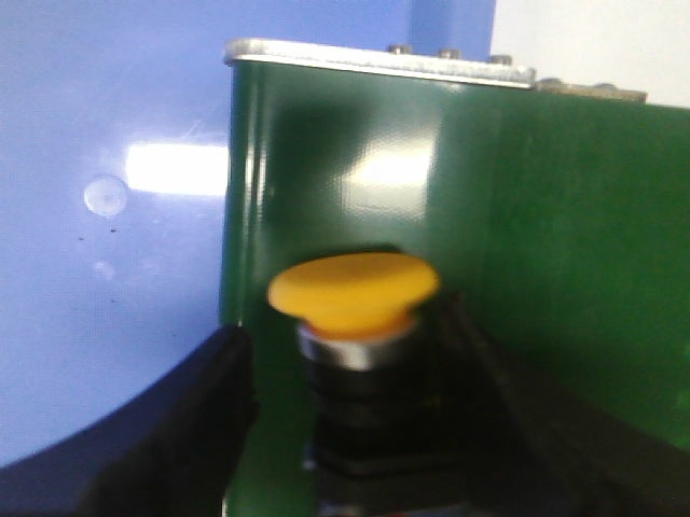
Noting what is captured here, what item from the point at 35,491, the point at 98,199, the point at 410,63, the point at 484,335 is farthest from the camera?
the point at 98,199

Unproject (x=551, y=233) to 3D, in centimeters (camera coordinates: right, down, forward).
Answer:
(5.7, 0.0, 14.7)

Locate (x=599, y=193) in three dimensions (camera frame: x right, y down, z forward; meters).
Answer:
(0.070, -0.011, 0.147)

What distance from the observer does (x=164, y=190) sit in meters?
0.202

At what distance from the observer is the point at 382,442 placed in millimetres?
121

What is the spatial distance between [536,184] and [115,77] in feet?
0.501

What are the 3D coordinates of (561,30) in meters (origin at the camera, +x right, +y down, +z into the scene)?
(0.085, -0.080, 0.210)

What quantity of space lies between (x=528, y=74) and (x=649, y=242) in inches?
2.30

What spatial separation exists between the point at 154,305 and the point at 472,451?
142 millimetres

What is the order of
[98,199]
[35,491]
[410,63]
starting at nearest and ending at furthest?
[35,491], [410,63], [98,199]

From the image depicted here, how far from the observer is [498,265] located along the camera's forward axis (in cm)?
14.7

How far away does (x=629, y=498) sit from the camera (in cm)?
6.4

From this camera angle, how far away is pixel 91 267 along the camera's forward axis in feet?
0.666

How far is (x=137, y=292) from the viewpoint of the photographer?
205 millimetres

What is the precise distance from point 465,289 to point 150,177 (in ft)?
0.412

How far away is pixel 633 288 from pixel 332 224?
0.287ft

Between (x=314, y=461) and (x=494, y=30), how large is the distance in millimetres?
168

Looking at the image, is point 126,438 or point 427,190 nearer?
point 126,438

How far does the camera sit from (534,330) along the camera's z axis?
151 mm

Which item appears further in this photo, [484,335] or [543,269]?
[543,269]

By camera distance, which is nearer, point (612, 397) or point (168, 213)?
point (612, 397)

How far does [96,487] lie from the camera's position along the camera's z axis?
0.204ft

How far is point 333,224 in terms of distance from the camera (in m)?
0.142
